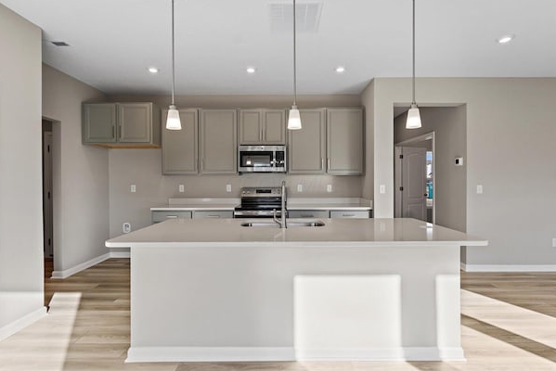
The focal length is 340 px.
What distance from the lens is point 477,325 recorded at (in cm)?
277

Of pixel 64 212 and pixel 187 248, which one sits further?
pixel 64 212

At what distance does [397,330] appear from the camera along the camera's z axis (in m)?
2.27

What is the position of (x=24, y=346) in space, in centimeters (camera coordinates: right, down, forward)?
(-183, 116, 249)

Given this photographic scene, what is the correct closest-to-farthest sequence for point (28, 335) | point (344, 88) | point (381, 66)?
point (28, 335) < point (381, 66) < point (344, 88)

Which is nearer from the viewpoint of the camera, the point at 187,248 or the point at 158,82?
the point at 187,248

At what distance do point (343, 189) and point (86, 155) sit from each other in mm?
3708

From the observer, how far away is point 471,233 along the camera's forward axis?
14.5 ft

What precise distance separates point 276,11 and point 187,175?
125 inches

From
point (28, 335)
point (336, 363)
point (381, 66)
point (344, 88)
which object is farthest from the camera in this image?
point (344, 88)

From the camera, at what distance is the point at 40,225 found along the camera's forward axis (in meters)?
3.05

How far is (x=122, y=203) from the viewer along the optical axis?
528 centimetres

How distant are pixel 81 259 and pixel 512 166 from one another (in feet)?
19.3

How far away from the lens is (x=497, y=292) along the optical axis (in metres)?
3.56

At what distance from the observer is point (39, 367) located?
2.22 m

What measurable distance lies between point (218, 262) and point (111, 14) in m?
2.14

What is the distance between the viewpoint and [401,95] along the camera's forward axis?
4330 millimetres

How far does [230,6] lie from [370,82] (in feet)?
8.08

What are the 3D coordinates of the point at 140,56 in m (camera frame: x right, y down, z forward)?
(-1.45, -1.37, 3.61)

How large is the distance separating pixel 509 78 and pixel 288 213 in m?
3.39

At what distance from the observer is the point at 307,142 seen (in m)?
4.88

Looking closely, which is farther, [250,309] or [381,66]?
[381,66]

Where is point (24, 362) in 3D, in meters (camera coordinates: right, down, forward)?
(-1.67, 1.17, 2.28)
